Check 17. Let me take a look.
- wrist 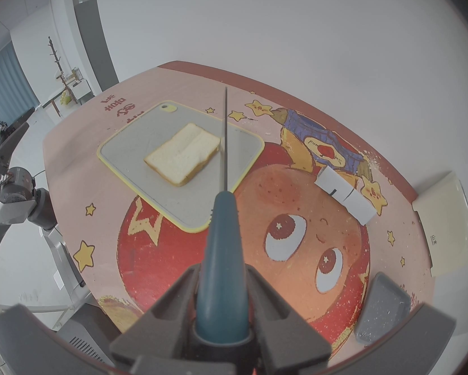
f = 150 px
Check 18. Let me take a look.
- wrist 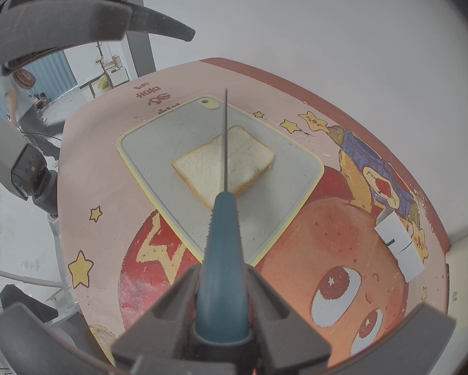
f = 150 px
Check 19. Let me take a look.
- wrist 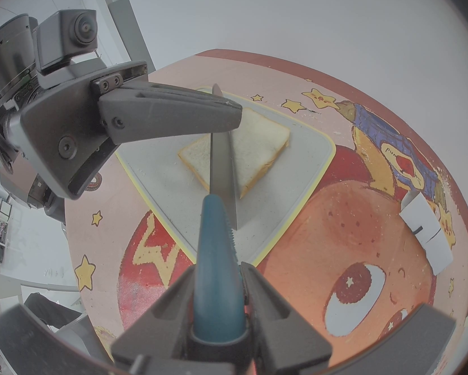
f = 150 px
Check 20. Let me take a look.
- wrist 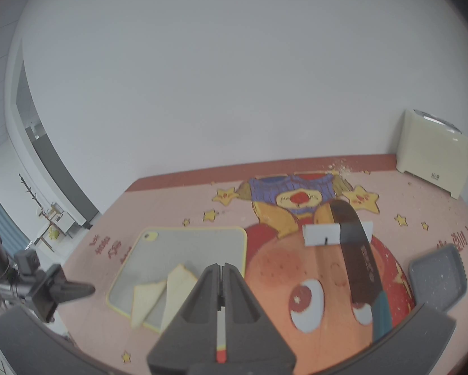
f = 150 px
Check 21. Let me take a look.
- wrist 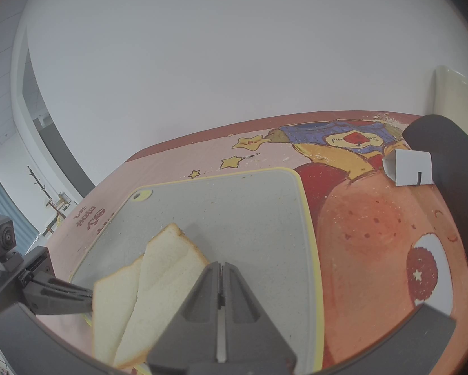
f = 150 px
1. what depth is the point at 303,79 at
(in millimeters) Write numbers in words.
two hundred eighty-three millimetres
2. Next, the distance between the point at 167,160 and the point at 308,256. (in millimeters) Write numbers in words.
three hundred fourteen millimetres
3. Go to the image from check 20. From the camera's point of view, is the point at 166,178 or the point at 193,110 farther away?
the point at 166,178
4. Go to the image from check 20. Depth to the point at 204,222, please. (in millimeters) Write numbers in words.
three hundred eight millimetres
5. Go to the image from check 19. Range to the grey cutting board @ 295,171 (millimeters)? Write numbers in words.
one hundred forty-one millimetres
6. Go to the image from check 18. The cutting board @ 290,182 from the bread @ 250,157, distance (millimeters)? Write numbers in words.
fifty-six millimetres
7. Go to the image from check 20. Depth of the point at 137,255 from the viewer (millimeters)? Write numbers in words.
two hundred sixty-two millimetres
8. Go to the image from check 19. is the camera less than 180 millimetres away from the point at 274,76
nope
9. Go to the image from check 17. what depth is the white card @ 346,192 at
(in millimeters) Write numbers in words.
one hundred ninety-seven millimetres
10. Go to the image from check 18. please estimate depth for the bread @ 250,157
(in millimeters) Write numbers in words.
one hundred sixty-nine millimetres
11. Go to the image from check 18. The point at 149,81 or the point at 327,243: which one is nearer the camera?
the point at 327,243
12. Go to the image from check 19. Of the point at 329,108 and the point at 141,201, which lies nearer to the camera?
the point at 141,201
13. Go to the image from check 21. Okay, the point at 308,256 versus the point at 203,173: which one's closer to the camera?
the point at 308,256
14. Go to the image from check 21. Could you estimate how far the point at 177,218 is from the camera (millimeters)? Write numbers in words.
one hundred forty-six millimetres
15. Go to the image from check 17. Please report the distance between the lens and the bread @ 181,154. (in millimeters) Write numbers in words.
two hundred five millimetres
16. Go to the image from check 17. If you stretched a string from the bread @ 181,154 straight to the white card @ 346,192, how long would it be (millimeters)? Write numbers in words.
two hundred fifty-seven millimetres
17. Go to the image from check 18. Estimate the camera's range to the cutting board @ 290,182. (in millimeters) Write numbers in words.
one hundred seventy millimetres
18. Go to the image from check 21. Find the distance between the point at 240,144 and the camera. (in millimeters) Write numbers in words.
two hundred sixty millimetres
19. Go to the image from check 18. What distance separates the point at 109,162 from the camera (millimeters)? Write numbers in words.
one hundred sixty-eight millimetres
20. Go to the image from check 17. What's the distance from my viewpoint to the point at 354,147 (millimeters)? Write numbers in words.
three hundred three millimetres
